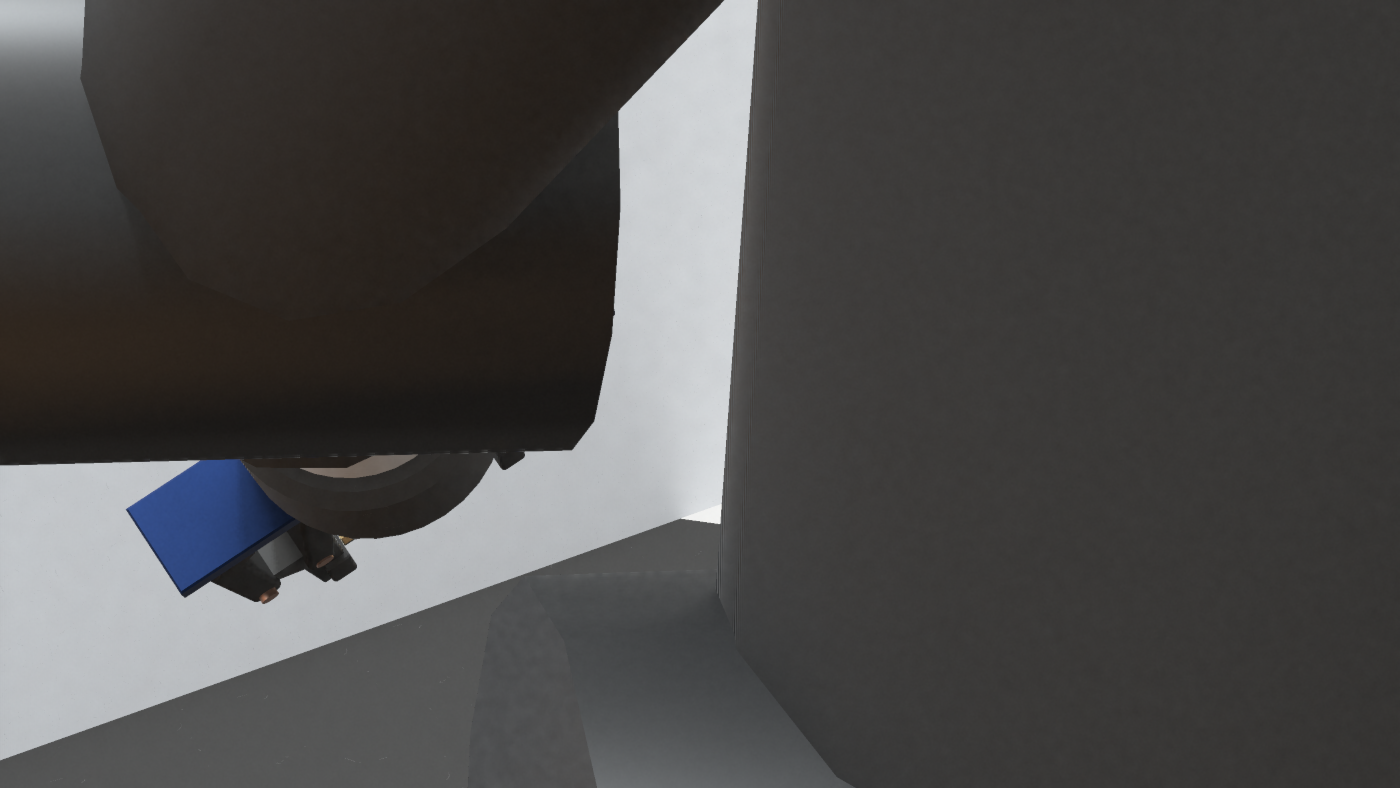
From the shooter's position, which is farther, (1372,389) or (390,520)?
(390,520)

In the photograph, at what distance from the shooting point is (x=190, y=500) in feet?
2.147

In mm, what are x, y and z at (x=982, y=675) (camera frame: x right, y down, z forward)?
(22, 22, 238)

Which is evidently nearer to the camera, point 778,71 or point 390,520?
point 778,71

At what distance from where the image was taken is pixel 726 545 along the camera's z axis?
0.268m

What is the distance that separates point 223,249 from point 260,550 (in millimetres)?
285

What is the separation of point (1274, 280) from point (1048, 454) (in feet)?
0.070

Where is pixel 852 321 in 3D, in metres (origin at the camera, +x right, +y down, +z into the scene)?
(0.012, -0.006, 0.237)

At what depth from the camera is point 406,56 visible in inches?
14.40

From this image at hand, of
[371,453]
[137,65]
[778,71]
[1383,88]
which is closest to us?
[1383,88]

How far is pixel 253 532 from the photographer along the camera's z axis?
0.653 m

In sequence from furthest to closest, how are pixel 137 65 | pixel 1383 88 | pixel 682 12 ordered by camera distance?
pixel 137 65 → pixel 682 12 → pixel 1383 88

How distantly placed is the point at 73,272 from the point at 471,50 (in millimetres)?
102

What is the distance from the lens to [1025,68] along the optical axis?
0.221 m

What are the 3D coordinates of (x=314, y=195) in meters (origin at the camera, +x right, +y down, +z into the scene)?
(-0.051, -0.026, 0.407)

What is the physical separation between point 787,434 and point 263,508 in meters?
0.419

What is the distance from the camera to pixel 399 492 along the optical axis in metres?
0.617

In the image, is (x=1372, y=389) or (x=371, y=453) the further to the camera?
(x=371, y=453)

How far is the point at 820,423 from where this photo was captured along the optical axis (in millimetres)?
243

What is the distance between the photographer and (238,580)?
680 millimetres

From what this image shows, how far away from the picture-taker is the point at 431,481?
0.618m

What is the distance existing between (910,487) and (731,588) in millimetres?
32

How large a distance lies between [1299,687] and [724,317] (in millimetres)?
4864
